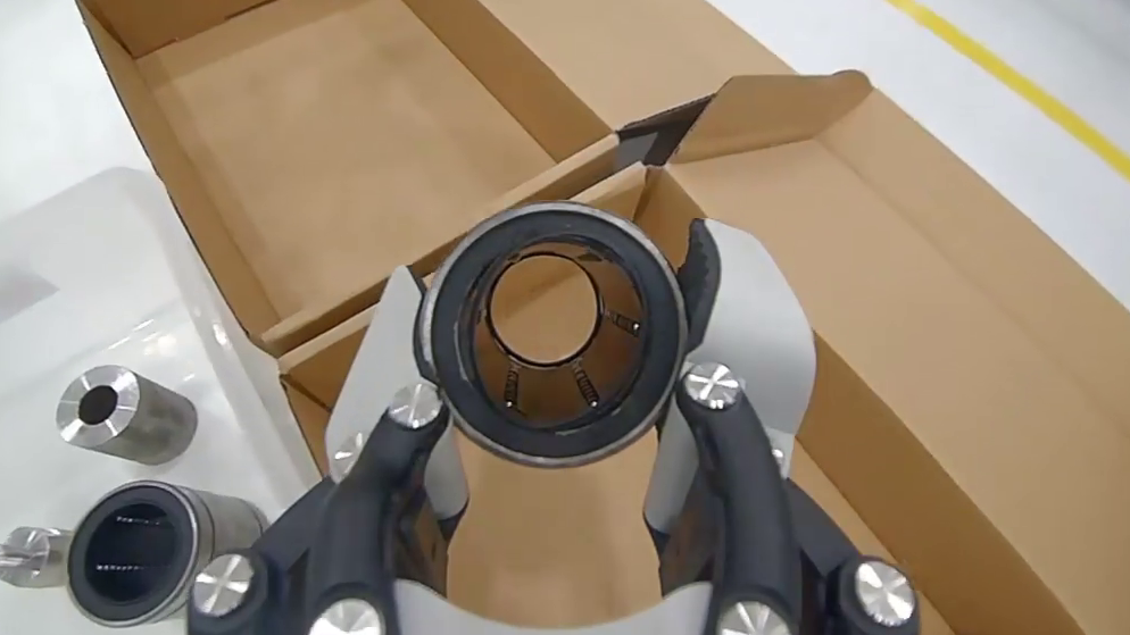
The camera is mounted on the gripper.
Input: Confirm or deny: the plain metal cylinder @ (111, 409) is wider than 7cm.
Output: no
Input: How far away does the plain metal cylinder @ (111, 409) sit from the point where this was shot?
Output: ~9.7in
